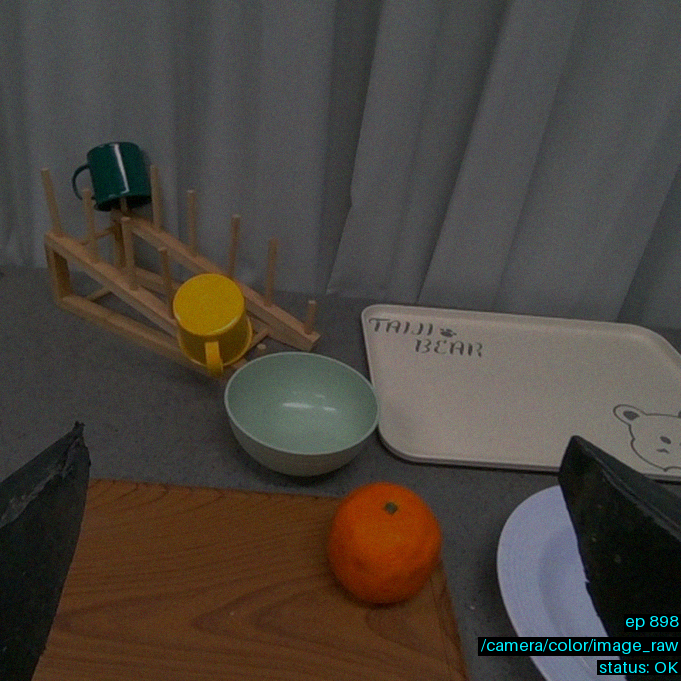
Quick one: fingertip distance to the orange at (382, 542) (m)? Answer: 0.284
